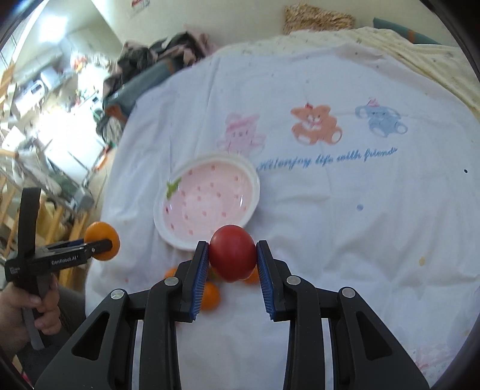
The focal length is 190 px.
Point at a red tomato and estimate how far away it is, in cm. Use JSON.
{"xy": [232, 252], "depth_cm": 10.8}
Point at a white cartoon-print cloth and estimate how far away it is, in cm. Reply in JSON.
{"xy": [364, 153], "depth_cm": 25.8}
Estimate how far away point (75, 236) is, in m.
1.074
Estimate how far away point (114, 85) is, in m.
0.666
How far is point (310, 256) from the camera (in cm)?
21.9
